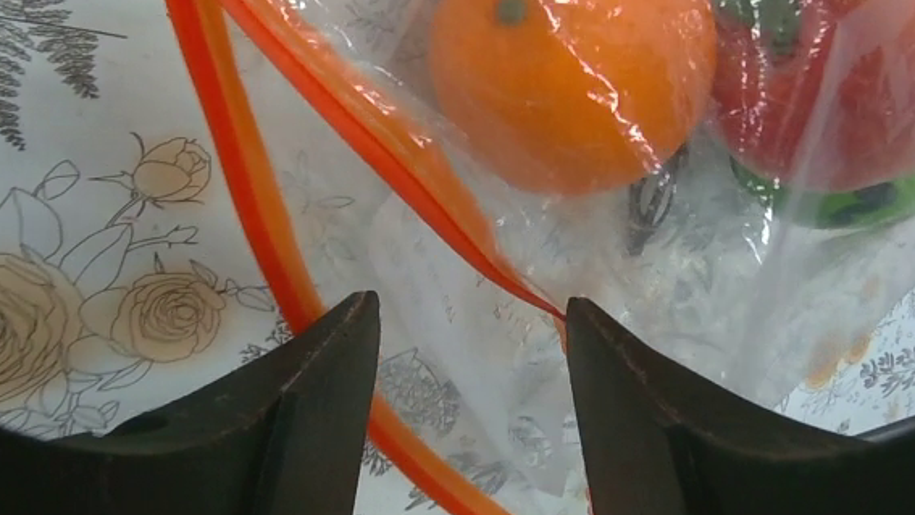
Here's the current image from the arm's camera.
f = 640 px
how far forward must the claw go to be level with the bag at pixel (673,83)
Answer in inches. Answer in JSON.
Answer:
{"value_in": 1.7}
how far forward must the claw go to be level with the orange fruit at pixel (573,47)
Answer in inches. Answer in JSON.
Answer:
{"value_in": 1.6}
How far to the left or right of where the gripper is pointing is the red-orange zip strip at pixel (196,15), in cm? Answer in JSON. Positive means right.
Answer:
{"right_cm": -4.1}
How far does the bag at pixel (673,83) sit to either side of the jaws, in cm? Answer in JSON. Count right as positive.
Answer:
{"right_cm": 4.8}
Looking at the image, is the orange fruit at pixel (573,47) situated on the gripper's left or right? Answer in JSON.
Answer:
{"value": "right"}
